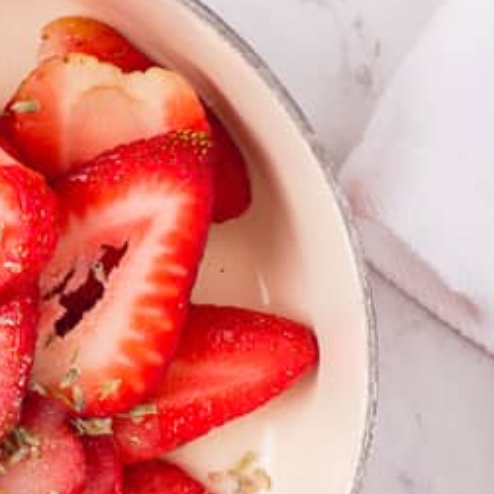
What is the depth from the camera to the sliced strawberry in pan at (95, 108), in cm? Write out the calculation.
Opposite edges: (9, 133), (191, 86)
Physical size across the view ~ 3.4 cm
Size in the image = sqrt((191 - 9)**2 + (133 - 86)**2) = 188 px
Focal length ~ 4210 px
Distance = focal length * physical size / size in the image = 4210 * 3.4 / 188 = 76.1 cm
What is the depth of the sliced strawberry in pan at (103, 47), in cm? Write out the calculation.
Opposite edges: (39, 41), (153, 61)
Physical size across the view ~ 2.1 cm
Size in the image = sqrt((153 - 39)**2 + (61 - 41)**2) = 116 px
Distance = focal length * physical size / size in the image = 4210 * 2.1 / 116 = 76.2 cm
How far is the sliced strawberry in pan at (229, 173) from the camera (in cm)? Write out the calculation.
Opposite edges: (210, 108), (217, 224)
Physical size across the view ~ 2.1 cm
Size in the image = sqrt((217 - 210)**2 + (224 - 108)**2) = 116 px
Distance = focal length * physical size / size in the image = 4210 * 2.1 / 116 = 76.2 cm
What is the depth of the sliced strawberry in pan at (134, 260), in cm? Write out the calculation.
Opposite edges: (159, 136), (103, 422)
Physical size across the view ~ 5.2 cm
Size in the image = sqrt((159 - 103)**2 + (422 - 136)**2) = 291 px
Distance = focal length * physical size / size in the image = 4210 * 5.2 / 291 = 75.2 cm
